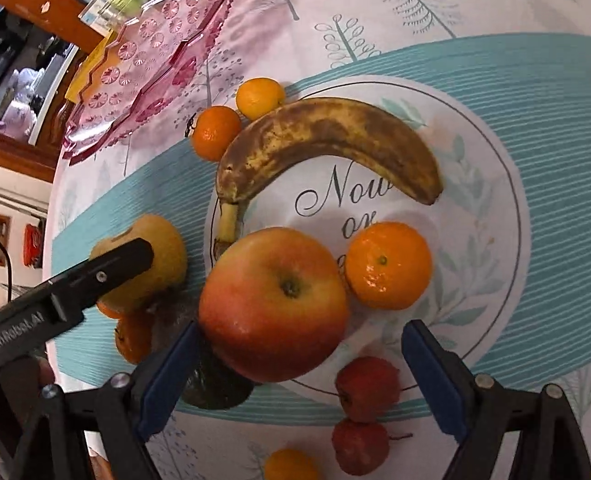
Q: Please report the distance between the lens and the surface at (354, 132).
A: 13.0 cm
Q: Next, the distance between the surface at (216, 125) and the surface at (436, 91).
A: 14.2 cm
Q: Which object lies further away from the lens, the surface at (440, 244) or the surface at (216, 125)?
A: the surface at (216, 125)
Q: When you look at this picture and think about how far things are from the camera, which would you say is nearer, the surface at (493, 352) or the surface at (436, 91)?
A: the surface at (493, 352)
